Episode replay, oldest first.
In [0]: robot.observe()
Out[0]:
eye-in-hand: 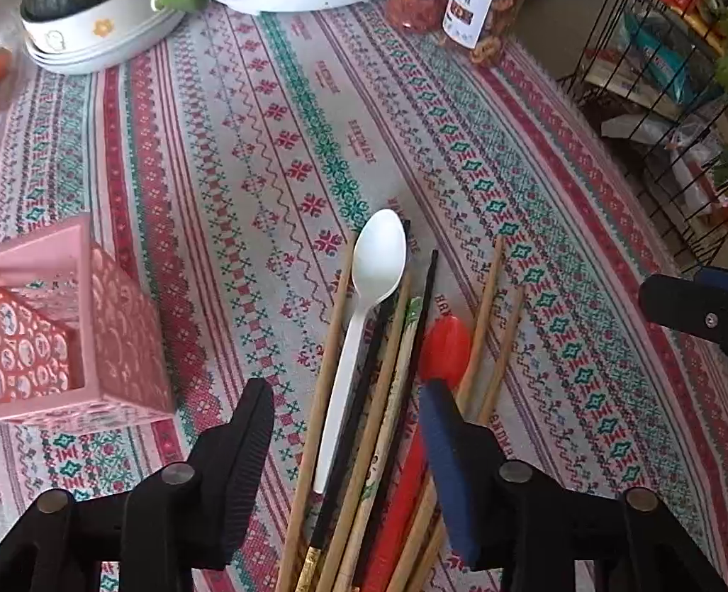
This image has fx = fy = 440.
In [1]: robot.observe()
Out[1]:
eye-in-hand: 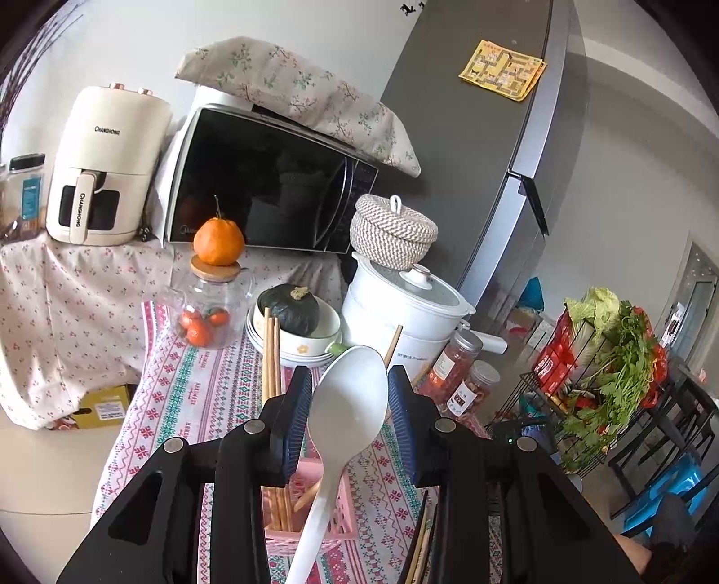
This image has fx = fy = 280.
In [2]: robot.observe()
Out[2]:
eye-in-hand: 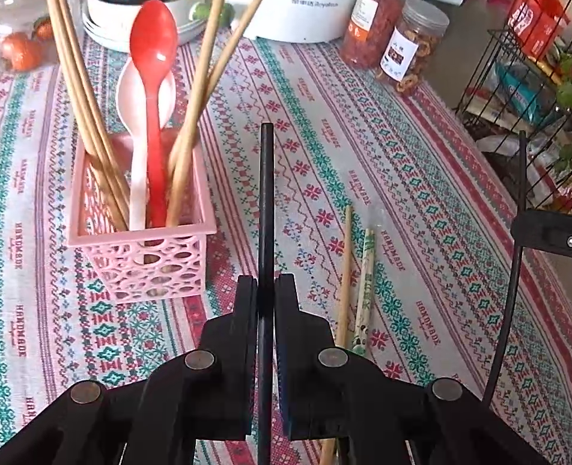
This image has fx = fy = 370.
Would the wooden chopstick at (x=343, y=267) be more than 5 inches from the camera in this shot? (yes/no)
Yes
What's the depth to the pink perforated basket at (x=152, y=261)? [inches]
8.2 inches, roughly.
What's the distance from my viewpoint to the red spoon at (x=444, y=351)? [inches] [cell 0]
The depth is 9.4 inches.
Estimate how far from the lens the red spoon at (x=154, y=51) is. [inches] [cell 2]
Around 6.8 inches.
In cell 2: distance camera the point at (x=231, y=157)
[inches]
I'd estimate 13.4 inches.
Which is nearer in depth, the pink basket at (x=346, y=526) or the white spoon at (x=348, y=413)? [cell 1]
The white spoon is in front.
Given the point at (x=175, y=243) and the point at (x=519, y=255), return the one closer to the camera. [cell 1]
Going with the point at (x=175, y=243).
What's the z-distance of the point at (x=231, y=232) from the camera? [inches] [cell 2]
Close to 11.8 inches.
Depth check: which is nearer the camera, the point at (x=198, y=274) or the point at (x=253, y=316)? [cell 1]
The point at (x=198, y=274) is nearer the lens.
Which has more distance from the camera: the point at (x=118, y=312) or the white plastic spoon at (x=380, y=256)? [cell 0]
It's the white plastic spoon at (x=380, y=256).
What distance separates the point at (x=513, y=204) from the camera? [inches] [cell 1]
That's 23.0 inches.
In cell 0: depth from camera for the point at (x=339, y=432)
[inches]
I'd say 8.6 inches.
